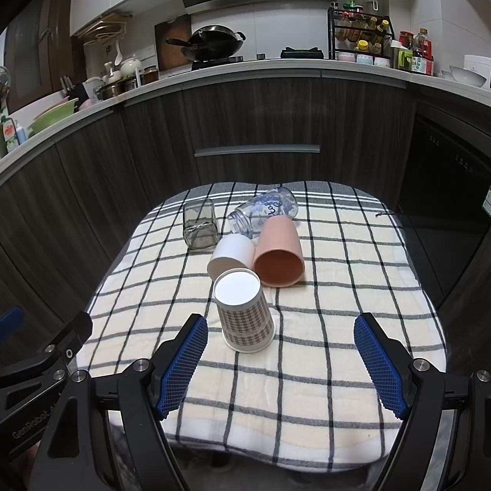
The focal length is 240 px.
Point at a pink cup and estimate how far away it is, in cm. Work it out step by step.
Position in the image: (277, 263)
Edges: (278, 215), (278, 287)
Size in pixels = 287 - 215 = 72 px
Actual size ≈ 11.7 cm
Distance from the camera = focal length * actual size / size in pixels = 240 * 11.7 / 72 = 39.0 cm
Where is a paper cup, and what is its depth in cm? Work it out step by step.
Position in the image: (248, 326)
Edges: (220, 318), (266, 303)
Size in pixels = sqrt((266 - 220)^2 + (318 - 303)^2) = 48 px
Actual size ≈ 5.4 cm
Distance from the camera = focal length * actual size / size in pixels = 240 * 5.4 / 48 = 27.0 cm
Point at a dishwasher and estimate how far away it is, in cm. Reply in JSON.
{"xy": [458, 170], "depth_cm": 52.6}
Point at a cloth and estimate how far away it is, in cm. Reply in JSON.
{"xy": [299, 404], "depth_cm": 23.2}
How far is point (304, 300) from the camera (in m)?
0.341
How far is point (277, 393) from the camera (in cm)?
24.3
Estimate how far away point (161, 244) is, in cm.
44.5
